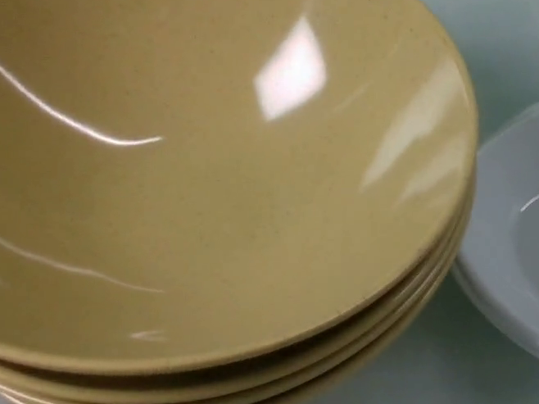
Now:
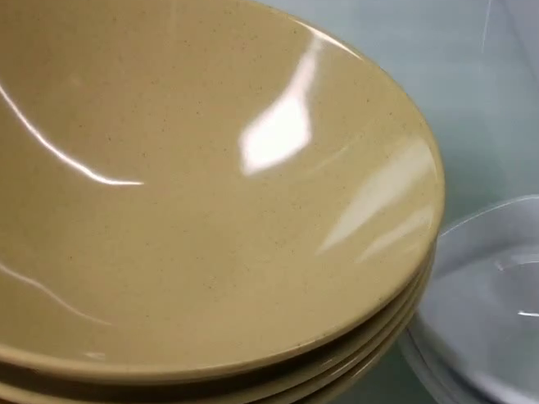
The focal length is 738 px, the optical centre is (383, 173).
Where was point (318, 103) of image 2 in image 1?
[334, 27]
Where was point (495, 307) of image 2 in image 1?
out of view
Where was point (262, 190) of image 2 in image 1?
[291, 126]
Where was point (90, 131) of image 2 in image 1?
[106, 89]
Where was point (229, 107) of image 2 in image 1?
[244, 42]
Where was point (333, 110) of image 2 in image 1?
[352, 32]
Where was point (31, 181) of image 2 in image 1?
[56, 150]
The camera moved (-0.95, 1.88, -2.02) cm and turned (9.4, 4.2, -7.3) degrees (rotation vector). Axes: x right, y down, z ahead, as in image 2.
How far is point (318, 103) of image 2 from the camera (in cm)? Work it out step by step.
Same point in image 1: (334, 27)
Lens distortion: small
With the camera's turn undone = (334, 27) rotated by (-9.4, -4.2, 7.3) degrees = (292, 141)
Shift in y = 141 - 103 = 38 px
Pixels from centre = 141 - 173 = -32 px
Depth = (focal length · move down - pixels from centre · move ahead) / shift = (738 · 1.88 - (-32) · (-2.02)) / 38 = (1387.44 - 64.64) / 38 = 1322.8 / 38 = 34.8 cm
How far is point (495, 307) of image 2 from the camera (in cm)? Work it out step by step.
Same point in image 1: out of view, so can't triangulate
Depth ≈ 35.8 cm
